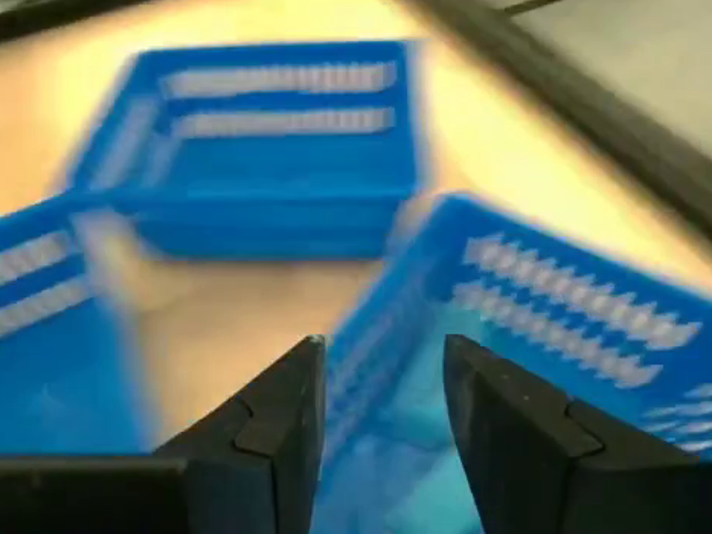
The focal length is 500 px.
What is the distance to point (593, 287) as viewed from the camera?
17.9 centimetres

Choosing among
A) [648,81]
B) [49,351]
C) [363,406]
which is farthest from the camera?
[648,81]

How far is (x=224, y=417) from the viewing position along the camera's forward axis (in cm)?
6.7

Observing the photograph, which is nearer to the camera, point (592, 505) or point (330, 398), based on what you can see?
point (592, 505)

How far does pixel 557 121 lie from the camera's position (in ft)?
0.965

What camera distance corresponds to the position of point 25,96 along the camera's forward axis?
34.0 cm

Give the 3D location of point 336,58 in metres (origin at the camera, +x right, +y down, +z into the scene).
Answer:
(-0.011, -0.111, 0.262)

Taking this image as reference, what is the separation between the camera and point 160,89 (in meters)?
0.268

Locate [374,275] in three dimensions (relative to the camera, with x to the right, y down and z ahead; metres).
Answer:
(0.009, 0.004, 0.236)

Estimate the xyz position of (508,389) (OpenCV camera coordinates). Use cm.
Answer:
(2.4, 1.9, 7.8)

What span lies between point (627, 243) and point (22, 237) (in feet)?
0.887

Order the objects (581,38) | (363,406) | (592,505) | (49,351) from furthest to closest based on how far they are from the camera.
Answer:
(581,38), (49,351), (363,406), (592,505)

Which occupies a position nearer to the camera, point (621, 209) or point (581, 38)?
point (621, 209)

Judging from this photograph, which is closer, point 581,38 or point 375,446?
point 375,446

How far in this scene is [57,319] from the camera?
0.735ft

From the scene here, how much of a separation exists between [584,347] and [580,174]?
0.113 metres

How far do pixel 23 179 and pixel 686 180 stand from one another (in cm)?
36.5

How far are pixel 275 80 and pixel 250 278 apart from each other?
4.54 inches

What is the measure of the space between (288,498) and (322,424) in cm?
2.8

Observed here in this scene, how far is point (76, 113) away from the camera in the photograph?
325 millimetres

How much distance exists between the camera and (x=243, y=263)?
243mm

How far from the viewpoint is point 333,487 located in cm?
17.7

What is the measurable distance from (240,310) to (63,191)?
89 millimetres
